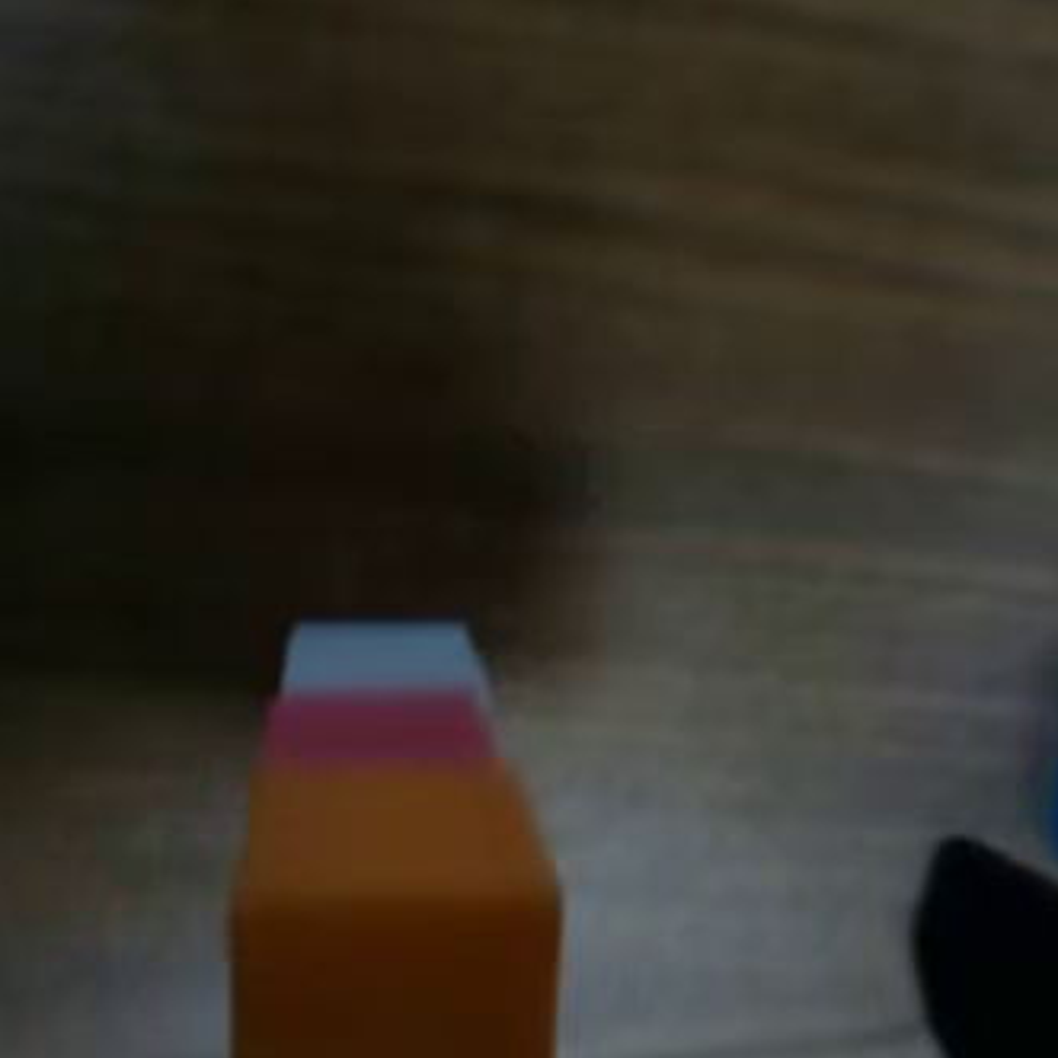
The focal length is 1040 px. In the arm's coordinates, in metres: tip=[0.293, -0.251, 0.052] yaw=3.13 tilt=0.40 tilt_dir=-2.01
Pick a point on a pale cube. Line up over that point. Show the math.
Pale cube: at (381, 660)
Spot straight below the gripper: (433, 900)
Gap right in the picture: about -0.002 m
Gap up in the picture: about 0.012 m
Picture right, in the arm's axes = (cos(yaw), sin(yaw)) = (cos(3.13), sin(3.13)) = (-1.000, 0.012)
Picture up, in the arm's axes = (-sin(yaw), cos(yaw)) = (-0.012, -1.000)
Move = gap right * picture right + gap up * picture up = -0.002 * (-1.000, 0.012) + 0.012 * (-0.012, -1.000) = (0.002, -0.012) m
Goal = tip + move = (0.293, -0.251) + (0.002, -0.012) = (0.295, -0.263) m
Distance to move = sqrt(0.002^2 + (-0.012)^2) = 0.012 m
Lined up already (within 0.02 m)? 0.012 < 0.02, so yes
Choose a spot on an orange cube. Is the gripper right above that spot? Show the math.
Orange cube: at (394, 912)
Spot straight below the gripper: (433, 900)
Gap right in the picture: about -0.005 m
Gap up in the picture: about 0.007 m
Picture right, in the arm's axes = (cos(yaw), sin(yaw)) = (cos(3.13), sin(3.13)) = (-1.000, 0.012)
Picture up, in the arm's axes = (-sin(yaw), cos(yaw)) = (-0.012, -1.000)
Move = gap right * picture right + gap up * picture up = -0.005 * (-1.000, 0.012) + 0.007 * (-0.012, -1.000) = (0.005, -0.007) m
Goal = tip + move = (0.293, -0.251) + (0.005, -0.007) = (0.298, -0.258) m
Distance to move = sqrt(0.005^2 + (-0.007)^2) = 0.009 m
Lined up (within 0.02 m)? 0.009 < 0.02, so yes
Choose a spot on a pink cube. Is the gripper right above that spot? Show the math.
Pink cube: at (381, 727)
Spot straight below the gripper: (433, 900)
Gap right in the picture: about -0.004 m
Gap up in the picture: about 0.011 m
Picture right, in the arm's axes = (cos(yaw), sin(yaw)) = (cos(3.13), sin(3.13)) = (-1.000, 0.012)
Picture up, in the arm's axes = (-sin(yaw), cos(yaw)) = (-0.012, -1.000)
Move = gap right * picture right + gap up * picture up = -0.004 * (-1.000, 0.012) + 0.011 * (-0.012, -1.000) = (0.004, -0.011) m
Goal = tip + move = (0.293, -0.251) + (0.004, -0.011) = (0.297, -0.262) m
Distance to move = sqrt(0.004^2 + (-0.011)^2) = 0.012 m
Lined up (within 0.02 m)? 0.012 < 0.02, so yes
